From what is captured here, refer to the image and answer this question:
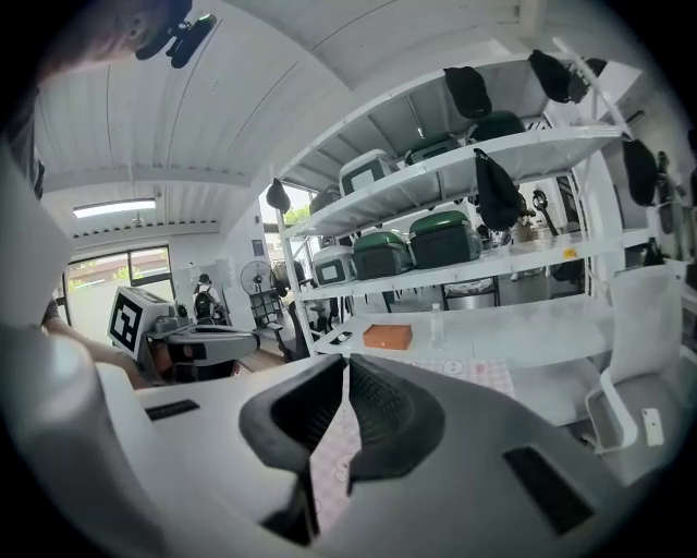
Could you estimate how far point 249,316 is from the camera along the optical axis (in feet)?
10.707

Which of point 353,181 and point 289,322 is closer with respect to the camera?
point 353,181

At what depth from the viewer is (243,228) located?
3.820 metres

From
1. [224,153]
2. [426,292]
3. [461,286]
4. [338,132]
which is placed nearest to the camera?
[338,132]

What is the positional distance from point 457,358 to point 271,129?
105.15 inches

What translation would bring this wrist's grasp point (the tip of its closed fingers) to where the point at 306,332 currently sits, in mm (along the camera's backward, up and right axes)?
(-981, -351, -290)

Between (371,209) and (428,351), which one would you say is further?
(371,209)

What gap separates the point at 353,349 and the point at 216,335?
0.854m

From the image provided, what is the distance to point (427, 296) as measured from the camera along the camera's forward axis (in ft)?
9.925

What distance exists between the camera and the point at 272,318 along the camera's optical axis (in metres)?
3.736

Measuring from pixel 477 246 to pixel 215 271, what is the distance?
416.5 cm

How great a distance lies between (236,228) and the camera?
12.048ft

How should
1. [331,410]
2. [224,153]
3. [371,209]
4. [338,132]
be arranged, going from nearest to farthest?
[331,410], [338,132], [371,209], [224,153]

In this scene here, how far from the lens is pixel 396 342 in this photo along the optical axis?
0.785 meters

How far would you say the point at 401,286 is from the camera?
26.29 inches

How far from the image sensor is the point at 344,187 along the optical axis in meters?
0.842

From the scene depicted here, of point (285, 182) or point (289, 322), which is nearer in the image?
point (285, 182)

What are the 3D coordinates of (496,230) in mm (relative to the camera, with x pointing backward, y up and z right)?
(-428, 147, 487)

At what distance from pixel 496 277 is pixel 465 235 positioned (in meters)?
0.823

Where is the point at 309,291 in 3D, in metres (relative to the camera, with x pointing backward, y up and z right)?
(-0.987, -0.102, -0.242)

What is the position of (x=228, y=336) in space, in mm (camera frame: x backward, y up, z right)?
(-149, -67, -132)

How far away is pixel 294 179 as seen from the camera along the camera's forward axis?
1102 mm

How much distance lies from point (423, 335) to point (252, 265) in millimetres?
3870

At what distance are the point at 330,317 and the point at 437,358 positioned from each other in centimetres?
114.3

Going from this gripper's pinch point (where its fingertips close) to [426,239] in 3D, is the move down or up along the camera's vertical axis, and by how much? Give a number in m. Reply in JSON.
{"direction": "up", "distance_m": 0.220}

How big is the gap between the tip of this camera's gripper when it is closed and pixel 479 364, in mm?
702

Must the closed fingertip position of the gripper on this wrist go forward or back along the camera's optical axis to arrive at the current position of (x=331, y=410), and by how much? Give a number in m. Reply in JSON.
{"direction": "back", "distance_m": 0.022}
